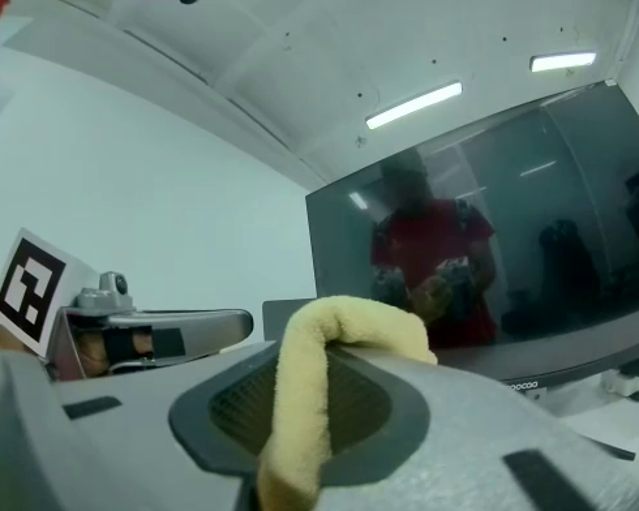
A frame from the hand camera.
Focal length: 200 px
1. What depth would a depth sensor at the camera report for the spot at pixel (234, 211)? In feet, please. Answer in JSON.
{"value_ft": 5}
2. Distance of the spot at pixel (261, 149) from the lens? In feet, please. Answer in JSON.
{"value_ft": 8}
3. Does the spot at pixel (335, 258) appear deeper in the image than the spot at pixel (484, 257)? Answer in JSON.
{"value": true}
